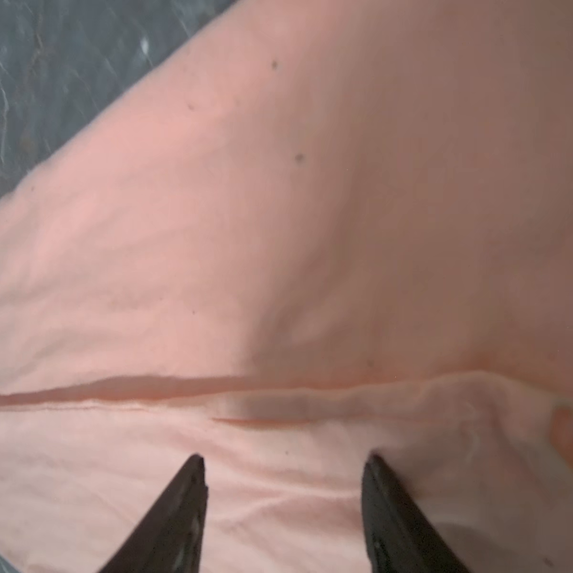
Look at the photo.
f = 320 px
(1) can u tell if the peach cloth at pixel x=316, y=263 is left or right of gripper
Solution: right
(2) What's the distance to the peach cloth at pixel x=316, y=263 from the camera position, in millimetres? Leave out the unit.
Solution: 98
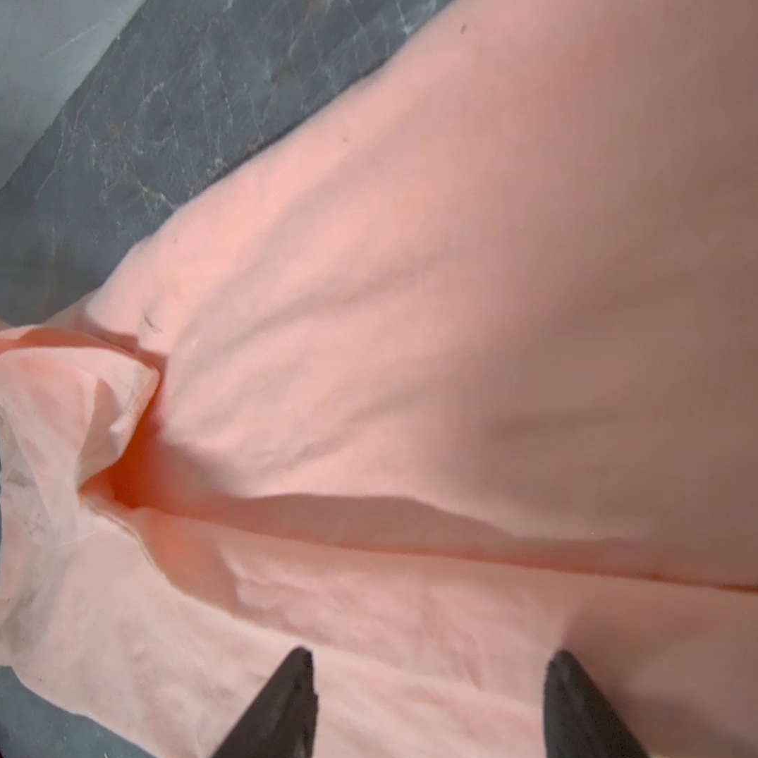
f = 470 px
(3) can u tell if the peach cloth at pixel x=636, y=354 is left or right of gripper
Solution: right
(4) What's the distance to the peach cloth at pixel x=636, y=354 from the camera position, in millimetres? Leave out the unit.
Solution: 100
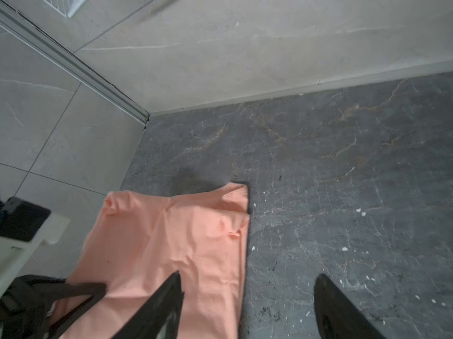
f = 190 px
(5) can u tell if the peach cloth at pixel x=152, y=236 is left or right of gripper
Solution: left
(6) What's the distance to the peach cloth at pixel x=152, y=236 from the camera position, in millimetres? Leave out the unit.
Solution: 314
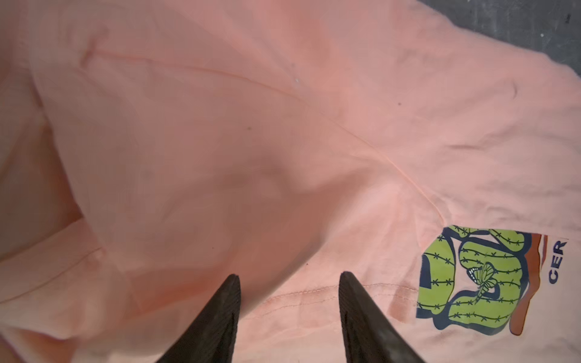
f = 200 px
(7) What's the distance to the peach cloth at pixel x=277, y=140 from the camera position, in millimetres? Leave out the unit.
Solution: 124
